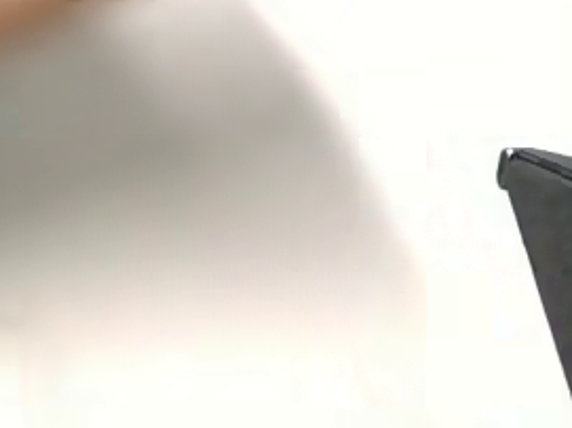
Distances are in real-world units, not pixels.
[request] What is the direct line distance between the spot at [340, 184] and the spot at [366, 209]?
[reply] Close to 0.9 cm.
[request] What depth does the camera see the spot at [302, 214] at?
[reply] That's 21.1 cm.
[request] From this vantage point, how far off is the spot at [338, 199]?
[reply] It's roughly 21.4 cm from the lens.
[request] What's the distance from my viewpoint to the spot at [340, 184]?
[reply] Roughly 21.7 cm.
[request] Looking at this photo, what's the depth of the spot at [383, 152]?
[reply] I'd estimate 22.4 cm.
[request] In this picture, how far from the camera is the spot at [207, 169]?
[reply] Roughly 21.4 cm from the viewpoint.
